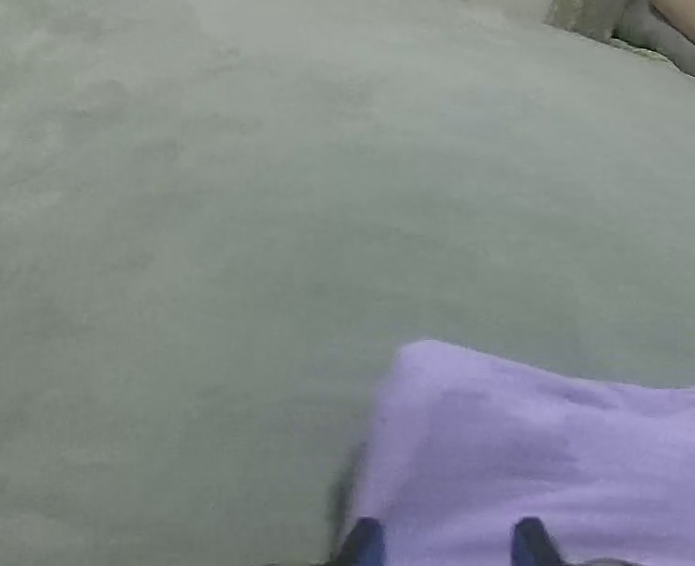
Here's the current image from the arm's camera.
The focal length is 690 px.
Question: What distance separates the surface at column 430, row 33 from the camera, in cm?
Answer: 87.4 centimetres.

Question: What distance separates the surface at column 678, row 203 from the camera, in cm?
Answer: 55.0 centimetres.

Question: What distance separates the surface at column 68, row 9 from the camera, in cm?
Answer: 60.0 centimetres.

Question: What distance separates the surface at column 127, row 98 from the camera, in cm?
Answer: 42.9 centimetres.

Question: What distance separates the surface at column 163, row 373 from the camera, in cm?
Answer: 22.7 centimetres.

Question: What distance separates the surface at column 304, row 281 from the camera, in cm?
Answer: 29.5 centimetres.

